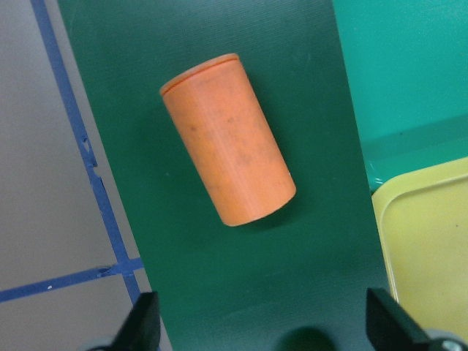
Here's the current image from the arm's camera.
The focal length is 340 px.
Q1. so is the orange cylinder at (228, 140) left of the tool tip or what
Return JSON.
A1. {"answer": true}

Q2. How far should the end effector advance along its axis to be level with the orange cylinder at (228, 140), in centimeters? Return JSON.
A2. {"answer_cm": 1.6}

